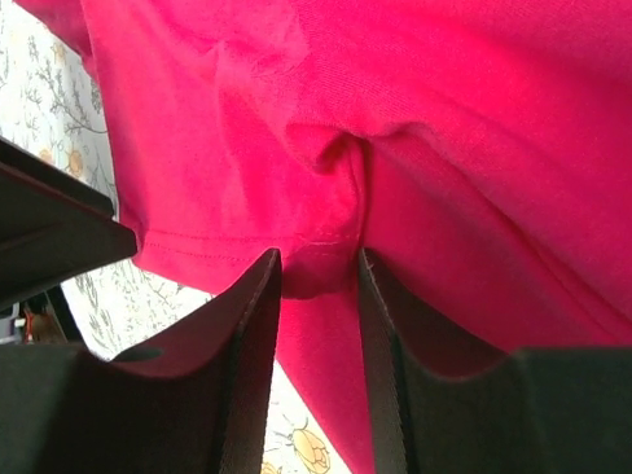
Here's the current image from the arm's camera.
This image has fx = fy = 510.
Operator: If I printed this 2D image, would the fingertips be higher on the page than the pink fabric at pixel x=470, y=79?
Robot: No.
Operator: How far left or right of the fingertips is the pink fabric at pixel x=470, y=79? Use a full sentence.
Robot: Compared with the fingertips, the pink fabric sits off to the side by 1.3 in to the right.
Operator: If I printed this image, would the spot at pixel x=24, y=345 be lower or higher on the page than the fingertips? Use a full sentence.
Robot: The spot at pixel x=24, y=345 is lower in the image.
